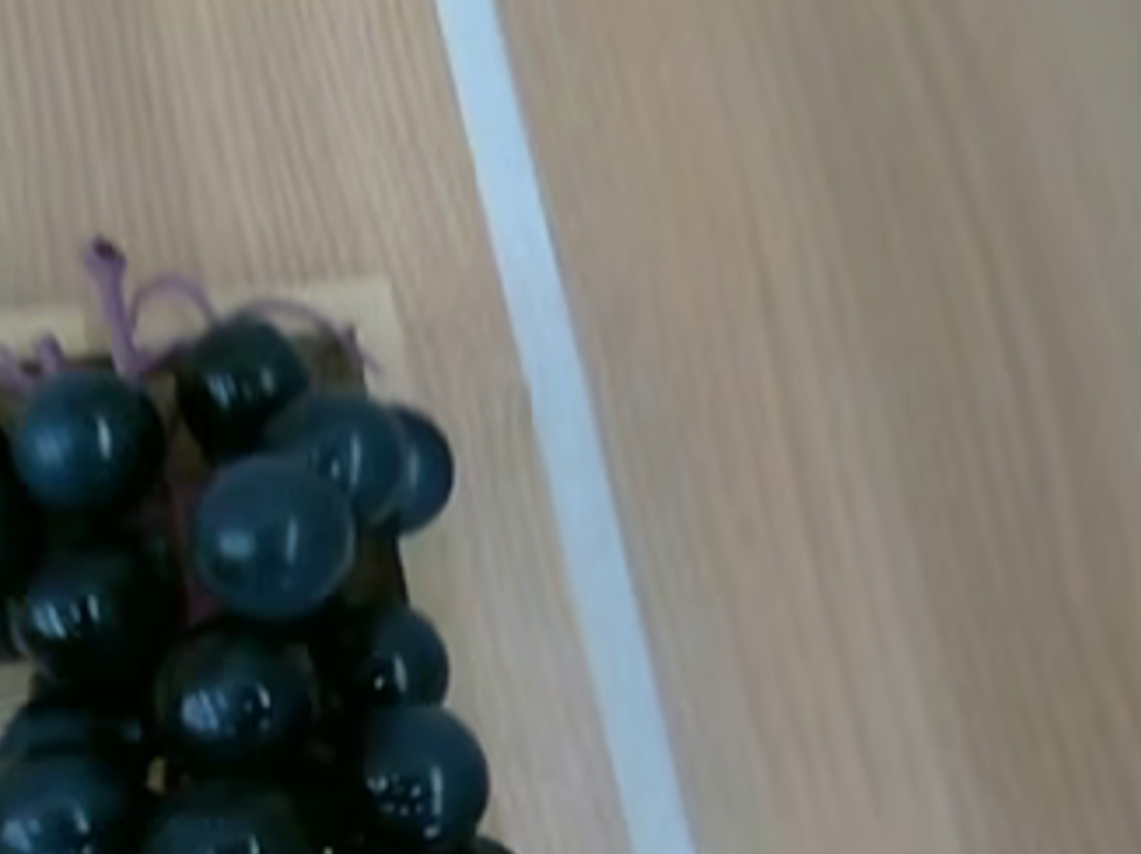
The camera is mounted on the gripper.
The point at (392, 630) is 4.9 centimetres above the work surface.
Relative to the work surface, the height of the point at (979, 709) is 0.0 centimetres.
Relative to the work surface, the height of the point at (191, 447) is 4.0 centimetres.
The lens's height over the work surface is 23.5 centimetres.
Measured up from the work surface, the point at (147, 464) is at 4.8 centimetres.
